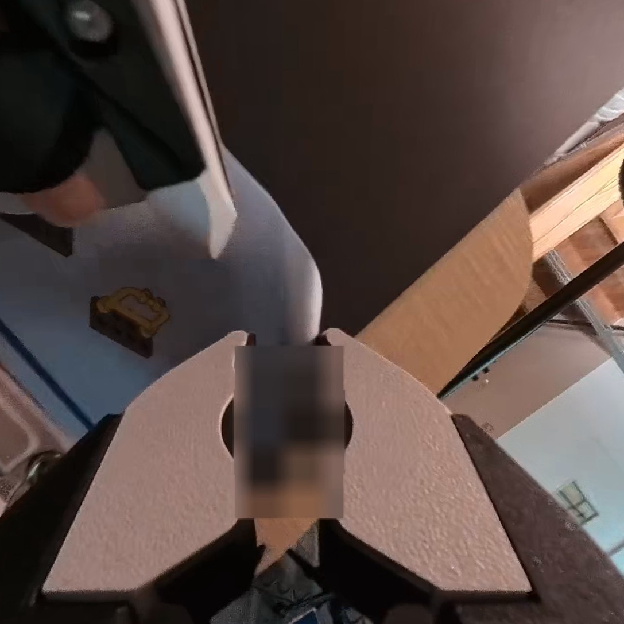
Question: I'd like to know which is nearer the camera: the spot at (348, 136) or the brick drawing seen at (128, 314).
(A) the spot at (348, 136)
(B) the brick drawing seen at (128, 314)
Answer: B

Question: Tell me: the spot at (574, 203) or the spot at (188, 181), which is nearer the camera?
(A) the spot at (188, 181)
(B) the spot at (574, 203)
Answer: A

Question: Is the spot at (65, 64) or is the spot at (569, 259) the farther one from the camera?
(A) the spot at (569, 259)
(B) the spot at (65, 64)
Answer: A

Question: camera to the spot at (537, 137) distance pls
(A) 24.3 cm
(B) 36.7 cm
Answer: A

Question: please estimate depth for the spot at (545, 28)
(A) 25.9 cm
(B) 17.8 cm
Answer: A

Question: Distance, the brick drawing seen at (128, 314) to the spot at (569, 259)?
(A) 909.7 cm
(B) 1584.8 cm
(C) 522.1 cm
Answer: C

